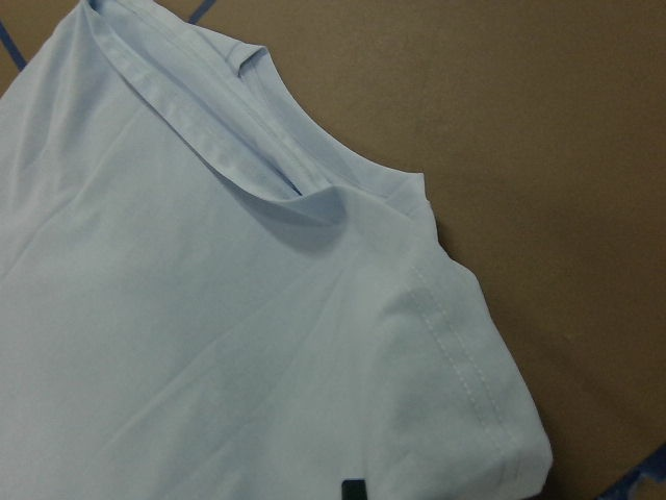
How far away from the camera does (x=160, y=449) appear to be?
28.8 cm

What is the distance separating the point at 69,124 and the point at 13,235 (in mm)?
100

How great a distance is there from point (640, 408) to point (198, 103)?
1.017 feet

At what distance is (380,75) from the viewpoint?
29.5cm

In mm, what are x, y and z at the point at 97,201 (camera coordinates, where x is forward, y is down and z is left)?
(358, -35, 176)

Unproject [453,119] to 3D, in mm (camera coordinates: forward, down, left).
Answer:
(271, -73, -67)

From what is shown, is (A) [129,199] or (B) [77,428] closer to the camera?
(B) [77,428]

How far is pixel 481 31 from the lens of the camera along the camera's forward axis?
27.7cm

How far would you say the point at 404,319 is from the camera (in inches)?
8.32

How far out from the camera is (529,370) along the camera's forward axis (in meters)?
0.226

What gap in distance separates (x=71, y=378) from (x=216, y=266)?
133 millimetres

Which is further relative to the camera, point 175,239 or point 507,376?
point 175,239

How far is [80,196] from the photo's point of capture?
366 mm

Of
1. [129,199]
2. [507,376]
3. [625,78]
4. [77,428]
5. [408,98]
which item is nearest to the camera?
[507,376]

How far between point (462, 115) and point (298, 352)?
16.2 cm

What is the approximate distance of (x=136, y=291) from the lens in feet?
1.064

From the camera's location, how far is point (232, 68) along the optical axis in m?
0.337

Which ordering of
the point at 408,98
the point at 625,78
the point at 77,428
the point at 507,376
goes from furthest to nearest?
the point at 77,428 → the point at 408,98 → the point at 625,78 → the point at 507,376

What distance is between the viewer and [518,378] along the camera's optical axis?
193 mm

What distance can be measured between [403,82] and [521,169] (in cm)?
8.9

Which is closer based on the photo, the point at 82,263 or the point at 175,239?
the point at 175,239

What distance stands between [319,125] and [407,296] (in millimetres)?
139

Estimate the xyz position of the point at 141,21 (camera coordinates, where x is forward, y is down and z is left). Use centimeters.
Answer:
(38.5, -18.2, 15.5)
